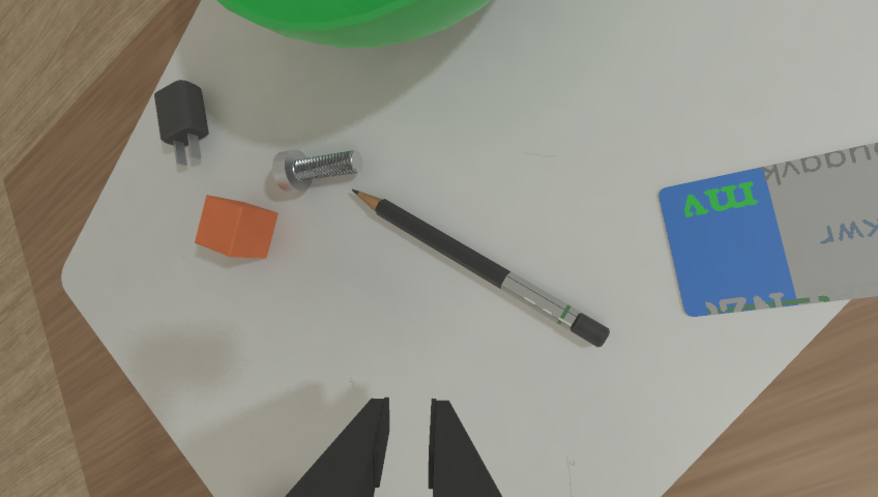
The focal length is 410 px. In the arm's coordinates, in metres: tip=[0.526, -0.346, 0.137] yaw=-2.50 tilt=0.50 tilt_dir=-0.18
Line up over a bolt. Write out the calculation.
Bolt: pixel (303, 170)
Going straight down, the gripper lands at: (463, 371)
Error right in the image ≈ -0.087 m
Error up in the image ≈ 0.100 m
Image right, in the arm's axes = (cos(yaw), sin(yaw)) = (cos(-2.50), sin(-2.50)) = (-0.801, -0.598)
Image up, in the arm's axes = (-sin(yaw), cos(yaw)) = (0.598, -0.801)
Move = error right × image right + error up × image up = -0.087 × (-0.801, -0.598) + 0.100 × (0.598, -0.801) = (0.129, -0.028) m
New position = tip + move = (0.526, -0.346) + (0.129, -0.028) = (0.655, -0.374) m
Length of the move = √(0.129² + (-0.028)²) = 0.132 m
Lined up before moving (within 0.02 m)? 0.132 ≥ 0.02, so no
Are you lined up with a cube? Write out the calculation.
Cube: pixel (235, 228)
Going straight down, the gripper lands at: (463, 371)
Error right in the image ≈ -0.120 m
Error up in the image ≈ 0.067 m
Image right, in the arm's axes = (cos(yaw), sin(yaw)) = (cos(-2.50), sin(-2.50)) = (-0.801, -0.598)
Image up, in the arm's axes = (-sin(yaw), cos(yaw)) = (0.598, -0.801)
Move = error right × image right + error up × image up = -0.120 × (-0.801, -0.598) + 0.067 × (0.598, -0.801) = (0.136, 0.018) m
New position = tip + move = (0.526, -0.346) + (0.136, 0.018) = (0.662, -0.328) m
Length of the move = √(0.136² + 0.018²) = 0.137 m
Lined up (within 0.02 m)? 0.137 ≥ 0.02, so no
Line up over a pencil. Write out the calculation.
Pencil: pixel (490, 271)
Going straight down, the gripper lands at: (463, 371)
Error right in the image ≈ 0.015 m
Error up in the image ≈ 0.048 m
Image right, in the arm's axes = (cos(yaw), sin(yaw)) = (cos(-2.50), sin(-2.50)) = (-0.801, -0.598)
Image up, in the arm's axes = (-sin(yaw), cos(yaw)) = (0.598, -0.801)
Move = error right × image right + error up × image up = 0.015 × (-0.801, -0.598) + 0.048 × (0.598, -0.801) = (0.017, -0.047) m
New position = tip + move = (0.526, -0.346) + (0.017, -0.047) = (0.543, -0.393) m
Length of the move = √(0.017² + (-0.047)²) = 0.050 m
Lined up before moving (within 0.02 m)? 0.050 ≥ 0.02, so no
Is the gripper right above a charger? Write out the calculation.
Charger: pixel (181, 118)
Going straight down, the gripper lands at: (463, 371)
Error right in the image ≈ -0.178 m
Error up in the image ≈ 0.136 m
Image right, in the arm's axes = (cos(yaw), sin(yaw)) = (cos(-2.50), sin(-2.50)) = (-0.801, -0.598)
Image up, in the arm's axes = (-sin(yaw), cos(yaw)) = (0.598, -0.801)
Move = error right × image right + error up × image up = -0.178 × (-0.801, -0.598) + 0.136 × (0.598, -0.801) = (0.224, -0.002) m
New position = tip + move = (0.526, -0.346) + (0.224, -0.002) = (0.750, -0.348) m
Length of the move = √(0.224² + (-0.002)²) = 0.224 m
Lined up (within 0.02 m)? 0.224 ≥ 0.02, so no
